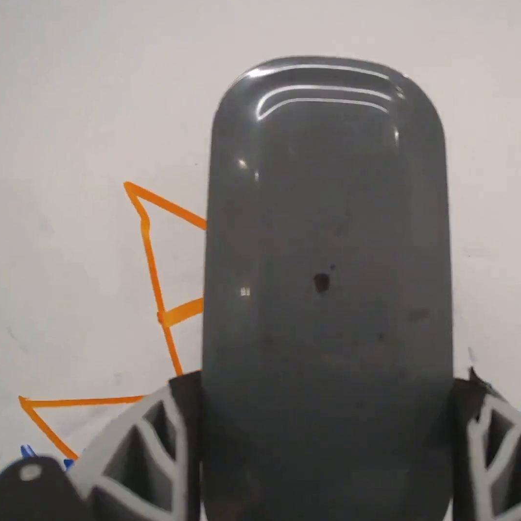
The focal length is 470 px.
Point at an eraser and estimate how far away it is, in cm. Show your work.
Location: (322, 300)
Edges: (203, 318), (452, 318)
Span in pixels = 452 − 203 = 249 px
Real span ≈ 5.8 cm
Depth = focal length × real span / span in pixels = 470 × 5.8 / 249 = 10.9 cm
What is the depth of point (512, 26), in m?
0.183
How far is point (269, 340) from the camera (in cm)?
10.7
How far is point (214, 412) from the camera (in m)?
0.106
